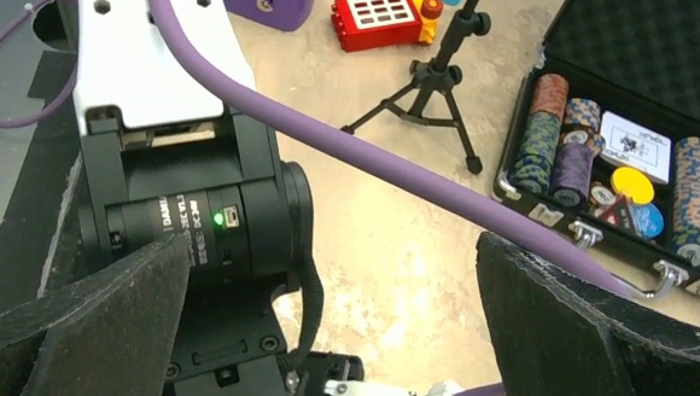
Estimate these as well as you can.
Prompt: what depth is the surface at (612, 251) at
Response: 56.9 centimeters

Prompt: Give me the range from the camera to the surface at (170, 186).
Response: 17.9 centimeters

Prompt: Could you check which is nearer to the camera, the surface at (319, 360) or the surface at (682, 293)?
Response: the surface at (319, 360)

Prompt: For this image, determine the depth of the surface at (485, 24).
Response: 48.1 centimeters

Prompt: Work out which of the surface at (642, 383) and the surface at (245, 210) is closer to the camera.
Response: the surface at (642, 383)

